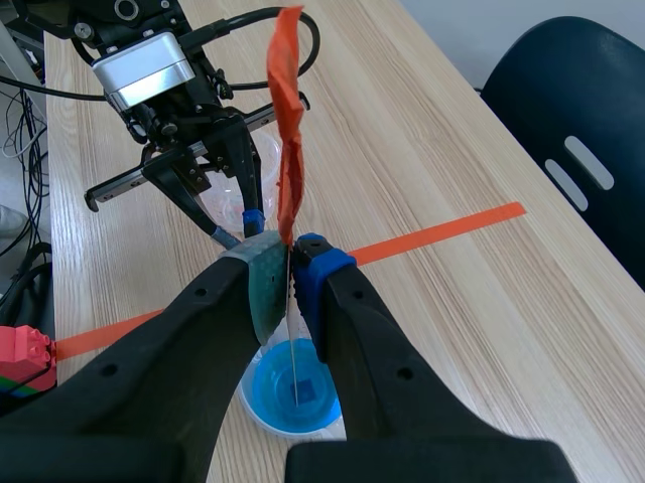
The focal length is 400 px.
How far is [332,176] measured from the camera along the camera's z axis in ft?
1.659

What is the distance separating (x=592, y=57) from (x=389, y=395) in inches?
28.14

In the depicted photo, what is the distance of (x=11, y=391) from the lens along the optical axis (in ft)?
1.133

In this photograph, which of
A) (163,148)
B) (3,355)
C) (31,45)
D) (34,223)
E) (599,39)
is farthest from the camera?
(34,223)

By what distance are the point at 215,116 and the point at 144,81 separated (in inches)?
1.94

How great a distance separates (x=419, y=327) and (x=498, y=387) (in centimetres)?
9.3

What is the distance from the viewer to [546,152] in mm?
682

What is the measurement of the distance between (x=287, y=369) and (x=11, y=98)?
1463 millimetres

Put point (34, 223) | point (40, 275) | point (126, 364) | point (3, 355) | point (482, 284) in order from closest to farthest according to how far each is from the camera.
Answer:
point (126, 364), point (3, 355), point (482, 284), point (40, 275), point (34, 223)

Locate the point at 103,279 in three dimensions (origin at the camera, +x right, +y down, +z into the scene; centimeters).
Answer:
(-24.1, 4.3, 41.8)

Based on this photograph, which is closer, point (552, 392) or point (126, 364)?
point (126, 364)

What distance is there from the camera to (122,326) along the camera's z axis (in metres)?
0.391

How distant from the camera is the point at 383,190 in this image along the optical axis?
497mm

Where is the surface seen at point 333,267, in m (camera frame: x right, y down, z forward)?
(0.001, 0.007, 0.099)

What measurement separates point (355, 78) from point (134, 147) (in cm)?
33.6

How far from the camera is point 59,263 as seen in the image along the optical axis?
0.425 metres

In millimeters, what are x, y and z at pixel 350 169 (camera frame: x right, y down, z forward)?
(28, -91, 513)

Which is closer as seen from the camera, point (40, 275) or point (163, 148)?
point (163, 148)

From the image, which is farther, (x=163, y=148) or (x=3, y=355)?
(x=3, y=355)

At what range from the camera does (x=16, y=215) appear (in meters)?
1.193

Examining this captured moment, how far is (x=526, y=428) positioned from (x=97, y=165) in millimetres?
565

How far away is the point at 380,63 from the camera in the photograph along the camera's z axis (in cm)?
63.1

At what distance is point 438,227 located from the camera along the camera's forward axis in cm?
47.1
